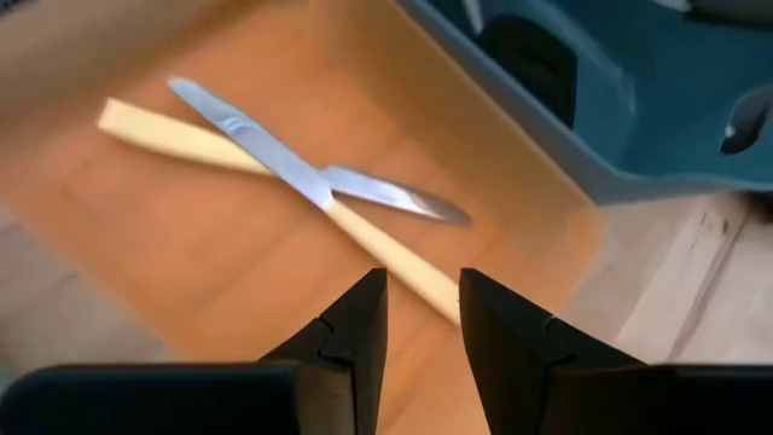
1. Jaw opening for the pale yellow handle at (151, 131)?
About 1.7 cm.
2. depth from camera for the pale yellow handle at (151, 131)
About 20.1 cm.
